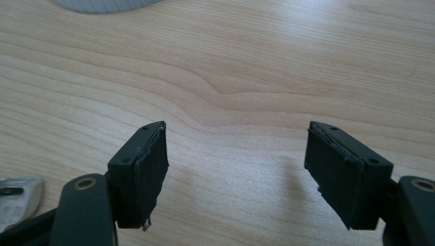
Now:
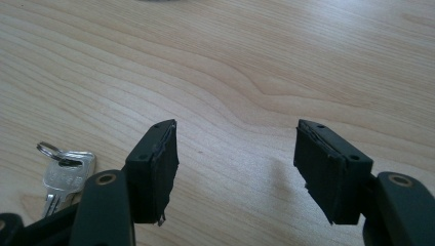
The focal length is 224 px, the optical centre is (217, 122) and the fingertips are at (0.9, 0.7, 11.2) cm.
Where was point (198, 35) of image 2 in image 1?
[151, 42]
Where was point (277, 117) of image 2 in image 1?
[236, 115]
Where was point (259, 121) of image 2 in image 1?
[217, 121]
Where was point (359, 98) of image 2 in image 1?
[316, 87]
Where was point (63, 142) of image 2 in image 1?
[5, 169]
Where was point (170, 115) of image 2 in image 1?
[126, 126]
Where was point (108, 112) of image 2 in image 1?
[57, 131]
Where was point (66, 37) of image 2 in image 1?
[10, 57]
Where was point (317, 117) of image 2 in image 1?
[277, 110]
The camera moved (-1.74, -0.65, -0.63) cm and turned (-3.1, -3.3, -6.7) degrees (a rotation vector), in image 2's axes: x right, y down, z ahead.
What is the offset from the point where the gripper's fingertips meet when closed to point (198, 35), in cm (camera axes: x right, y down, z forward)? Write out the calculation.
Same point in image 1: (151, 42)
Lens distortion: small
With the camera's turn undone = (151, 42) rotated by (3.1, 3.3, 6.7) degrees = (174, 23)
Disparity in x = 174 - 198 = -24 px
Pixels from centre = 174 - 217 = -43 px
Depth = (focal length * move right - pixels from centre * move ahead) / disparity = (224 * (-1.74) - (-43) * (-0.63)) / (-24) = (-389.76 - 27.09) / (-24) = -416.85 / (-24) = 17.4 cm
Right of the camera = (x - centre x) * depth / focal length = (198 - 217) * 17.4 / 224 = -1.5 cm
Down from the camera = (y - centre y) * depth / focal length = (35 - 122) * 17.4 / 224 = -6.8 cm
Offset = (right, down, depth) - fingertips = (-1.5, -6.8, 17.4) - (0.9, 0.7, 11.2) = (-2.4, -7.5, 6.2) cm
Between the fingers? no
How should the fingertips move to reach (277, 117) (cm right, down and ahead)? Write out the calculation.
Same point in image 1: (236, 115)
Lens distortion: small
With the camera's turn undone = (236, 115) rotated by (3.1, 3.3, 6.7) degrees = (251, 106)
Disparity in x = 251 - 277 = -26 px
Pixels from centre = 251 - 217 = 34 px
Depth = (focal length * move right - pixels from centre * move ahead) / disparity = (224 * (-1.74) - 34 * (-0.63)) / (-26) = (-389.76 - (-21.42)) / (-26) = -368.34 / (-26) = 14.2 cm
Right of the camera = (x - centre x) * depth / focal length = (277 - 217) * 14.2 / 224 = 3.8 cm
Down from the camera = (y - centre y) * depth / focal length = (117 - 122) * 14.2 / 224 = -0.3 cm
Offset = (right, down, depth) - fingertips = (3.8, -0.3, 14.2) - (0.9, 0.7, 11.2) = (2.9, -1.0, 3.0) cm
Between the fingers? no
